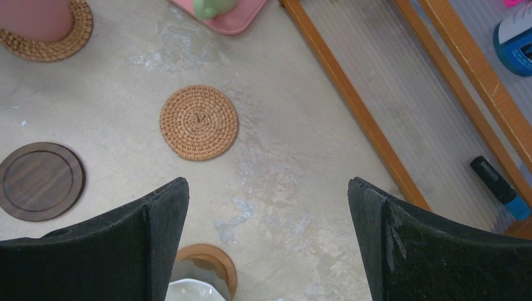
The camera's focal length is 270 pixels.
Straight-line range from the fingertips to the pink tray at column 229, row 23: 0.306 metres.
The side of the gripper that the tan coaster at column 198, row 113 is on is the left.
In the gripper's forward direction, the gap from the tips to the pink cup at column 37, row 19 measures 0.208 metres.
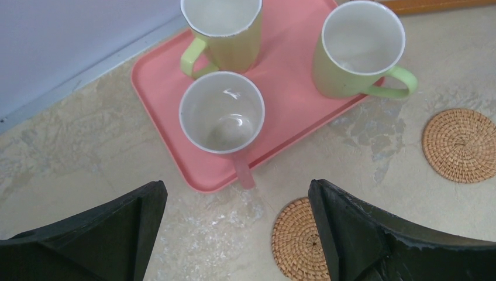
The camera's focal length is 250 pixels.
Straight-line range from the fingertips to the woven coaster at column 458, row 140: 0.326 metres.
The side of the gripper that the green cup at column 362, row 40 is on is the right.
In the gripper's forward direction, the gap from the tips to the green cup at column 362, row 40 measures 0.191 metres.
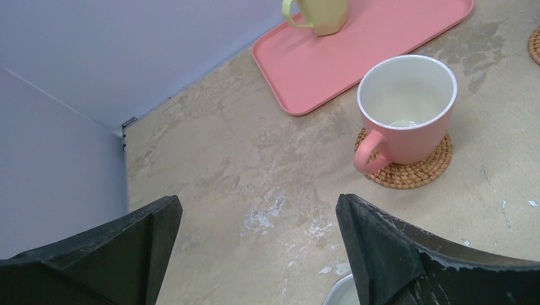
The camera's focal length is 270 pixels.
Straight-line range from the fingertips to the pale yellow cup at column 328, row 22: 0.391 metres.
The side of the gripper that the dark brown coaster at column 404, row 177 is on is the right.
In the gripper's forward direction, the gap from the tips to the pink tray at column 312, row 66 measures 0.332 metres.
